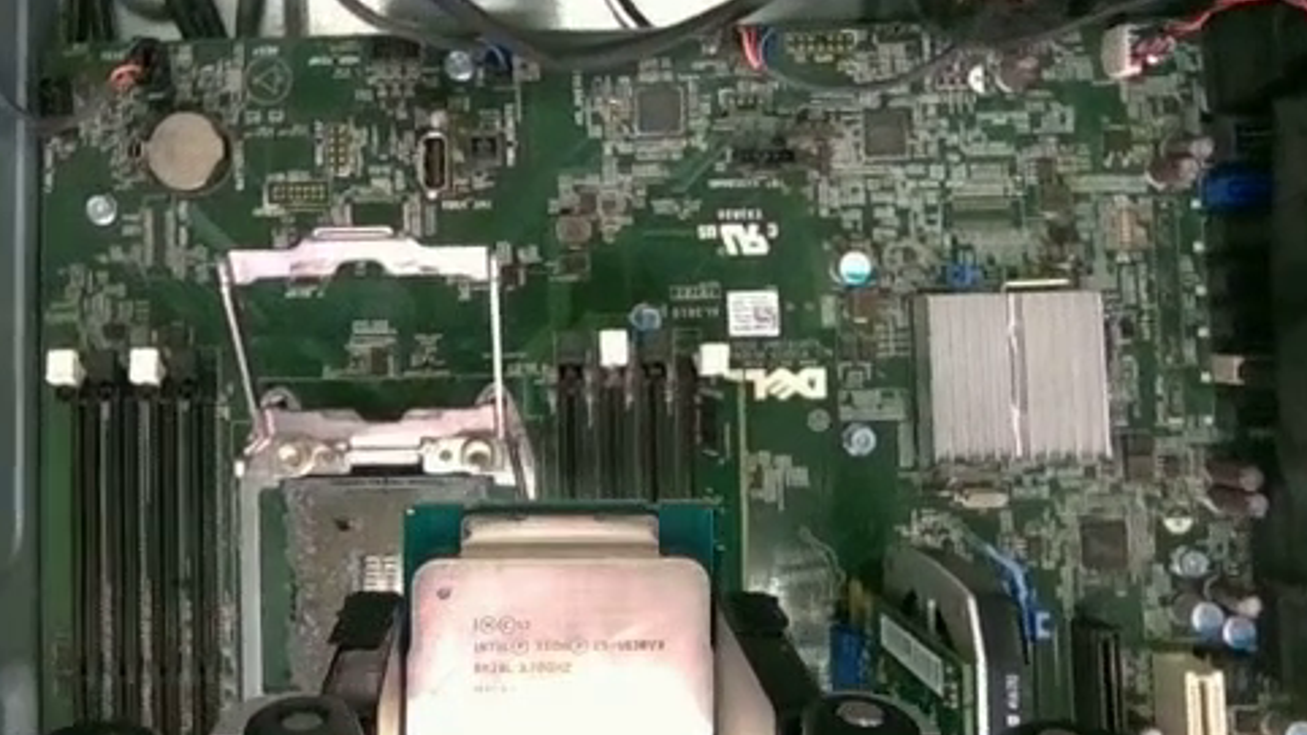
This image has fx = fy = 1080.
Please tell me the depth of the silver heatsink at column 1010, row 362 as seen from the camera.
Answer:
roughly 26 cm
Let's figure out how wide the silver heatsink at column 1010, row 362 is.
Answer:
roughly 5 cm
